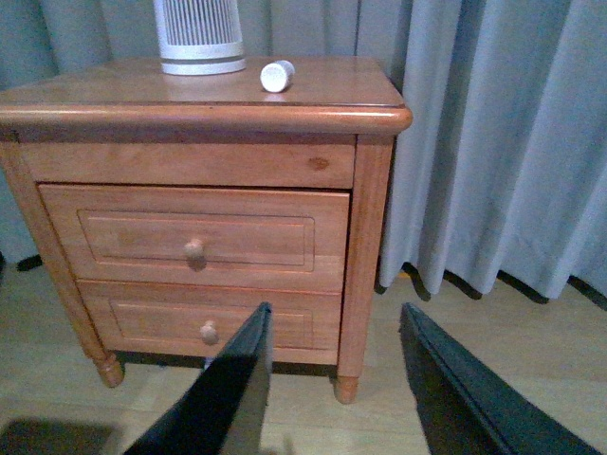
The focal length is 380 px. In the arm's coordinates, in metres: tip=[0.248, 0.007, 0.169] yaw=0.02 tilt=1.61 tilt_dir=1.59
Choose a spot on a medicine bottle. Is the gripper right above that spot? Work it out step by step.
Medicine bottle: pixel (277, 75)
Spot straight below the gripper: below the image
Gap right in the image: about -0.039 m
Gap up in the image: about 0.370 m
Image right, in the arm's axes = (cos(yaw), sin(yaw)) = (cos(0.02), sin(0.02)) = (1.000, 0.020)
Image up, in the arm's axes = (-sin(yaw), cos(yaw)) = (-0.020, 1.000)
Move = gap right * image right + gap up * image up = -0.039 * (1.000, 0.020) + 0.370 * (-0.020, 1.000) = (-0.046, 0.369) m
New position = tip + move = (0.248, 0.007) + (-0.046, 0.369) = (0.202, 0.376) m
Distance to move = sqrt((-0.046)^2 + 0.369^2) = 0.372 m
Lined up (within 0.02 m)? 0.372 >= 0.02, so no
